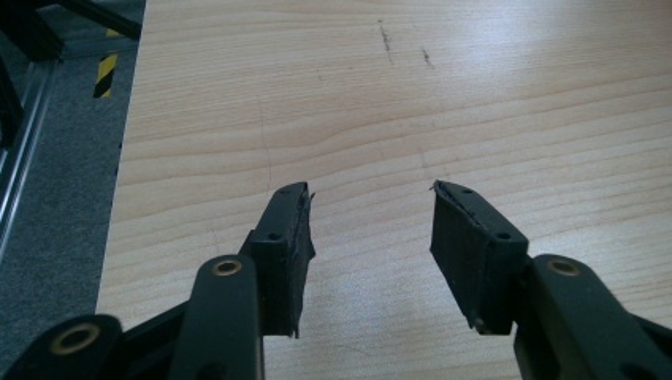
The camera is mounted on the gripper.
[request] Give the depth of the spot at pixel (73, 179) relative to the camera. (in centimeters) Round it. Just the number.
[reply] 77
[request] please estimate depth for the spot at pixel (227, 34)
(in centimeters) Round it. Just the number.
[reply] 21
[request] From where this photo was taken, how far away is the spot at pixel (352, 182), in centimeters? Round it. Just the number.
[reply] 16
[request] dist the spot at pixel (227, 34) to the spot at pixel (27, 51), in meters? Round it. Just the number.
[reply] 1.03
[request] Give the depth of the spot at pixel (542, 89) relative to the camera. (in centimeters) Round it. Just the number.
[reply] 18
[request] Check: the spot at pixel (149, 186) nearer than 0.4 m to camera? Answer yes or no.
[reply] Yes.
